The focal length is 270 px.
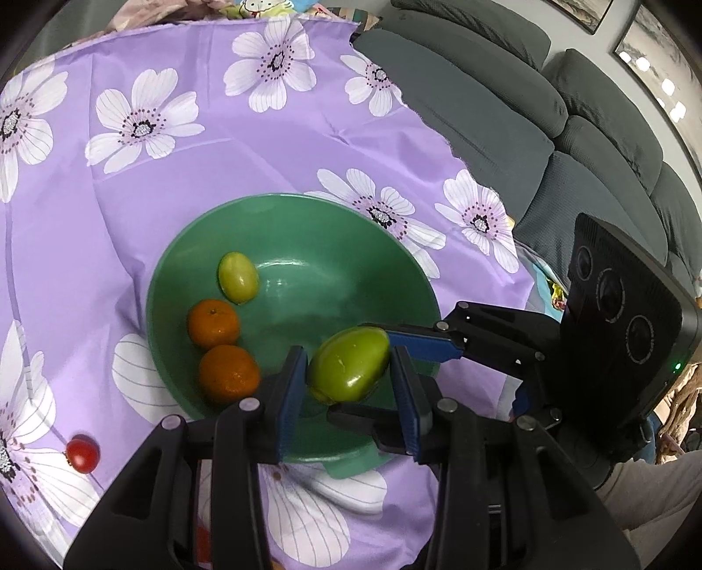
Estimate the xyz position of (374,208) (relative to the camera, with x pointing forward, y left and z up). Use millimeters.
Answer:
(413, -35, 124)

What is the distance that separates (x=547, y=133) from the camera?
0.555 m

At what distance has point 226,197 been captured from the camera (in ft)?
0.966

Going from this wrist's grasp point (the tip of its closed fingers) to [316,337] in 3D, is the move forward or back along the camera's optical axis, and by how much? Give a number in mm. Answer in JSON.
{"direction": "forward", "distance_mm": 108}

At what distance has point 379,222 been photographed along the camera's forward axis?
389 millimetres

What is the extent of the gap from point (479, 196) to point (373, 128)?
292 mm

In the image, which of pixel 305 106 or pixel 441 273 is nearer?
pixel 441 273

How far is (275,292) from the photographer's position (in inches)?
9.73

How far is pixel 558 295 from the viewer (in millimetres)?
588

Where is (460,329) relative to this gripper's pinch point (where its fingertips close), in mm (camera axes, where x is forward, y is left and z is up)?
(9, -60, 11)

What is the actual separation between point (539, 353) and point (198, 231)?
0.787 feet

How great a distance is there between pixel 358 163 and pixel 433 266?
271 millimetres

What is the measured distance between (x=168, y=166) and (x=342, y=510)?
43.3 cm

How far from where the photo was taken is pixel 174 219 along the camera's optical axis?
245 millimetres

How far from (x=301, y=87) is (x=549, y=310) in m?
0.787

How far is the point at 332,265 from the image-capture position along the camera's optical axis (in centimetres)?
26.9

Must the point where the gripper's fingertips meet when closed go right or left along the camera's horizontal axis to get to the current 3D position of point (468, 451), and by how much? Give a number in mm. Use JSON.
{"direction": "right", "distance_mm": 31}

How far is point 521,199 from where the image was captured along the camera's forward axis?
57.9 centimetres

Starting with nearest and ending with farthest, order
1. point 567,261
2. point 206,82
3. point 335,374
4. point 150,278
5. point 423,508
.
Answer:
point 335,374, point 423,508, point 150,278, point 206,82, point 567,261

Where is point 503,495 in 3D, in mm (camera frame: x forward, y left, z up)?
(49, -42, -58)

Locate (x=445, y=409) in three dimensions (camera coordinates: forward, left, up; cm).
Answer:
(7.4, -2.9, -3.8)

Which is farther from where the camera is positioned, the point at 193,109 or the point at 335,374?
the point at 193,109

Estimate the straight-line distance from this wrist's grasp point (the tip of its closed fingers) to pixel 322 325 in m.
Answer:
0.120

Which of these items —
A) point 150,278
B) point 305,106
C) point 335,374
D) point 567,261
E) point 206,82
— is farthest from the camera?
point 567,261

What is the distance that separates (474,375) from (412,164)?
1.518 feet

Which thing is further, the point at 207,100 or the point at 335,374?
the point at 207,100

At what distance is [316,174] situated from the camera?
0.408 metres
